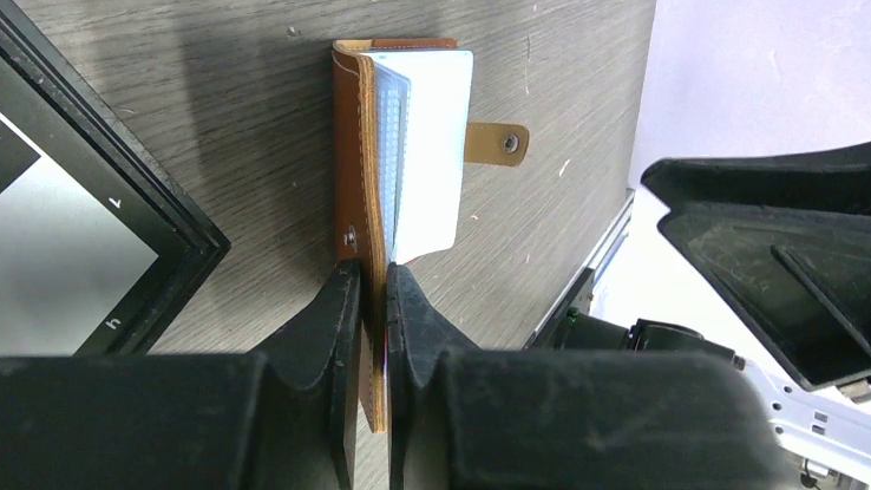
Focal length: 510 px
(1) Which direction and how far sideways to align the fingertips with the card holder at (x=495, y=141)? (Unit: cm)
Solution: Best guess: 6.0 centimeters to the right.
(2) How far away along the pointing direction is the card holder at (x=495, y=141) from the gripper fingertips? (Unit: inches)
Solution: Around 4.0 inches forward.
